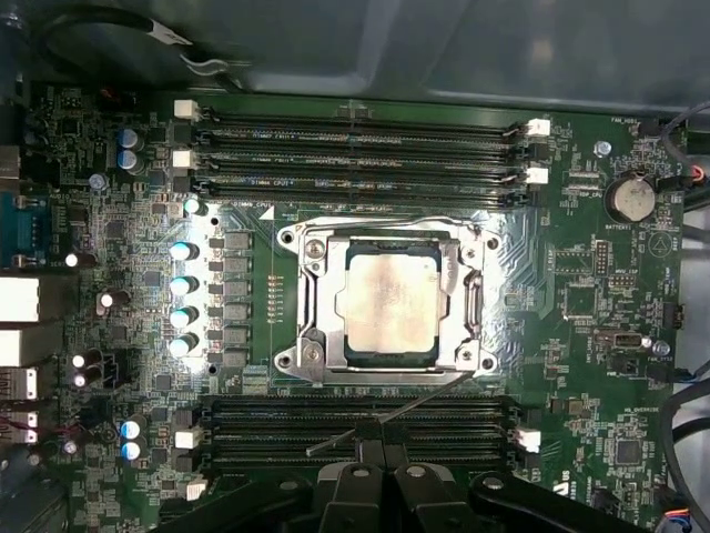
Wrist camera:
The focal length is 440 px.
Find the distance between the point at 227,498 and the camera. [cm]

I'd estimate 9.7 centimetres.

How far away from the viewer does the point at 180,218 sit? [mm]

Roughly 194 millimetres from the viewpoint.

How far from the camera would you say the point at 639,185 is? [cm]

Roughly 20.6 centimetres from the viewpoint.

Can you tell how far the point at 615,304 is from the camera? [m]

Somewhere near 0.214 metres.

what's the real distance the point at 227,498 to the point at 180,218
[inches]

roughly 5.2 inches

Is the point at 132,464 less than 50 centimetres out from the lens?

Yes

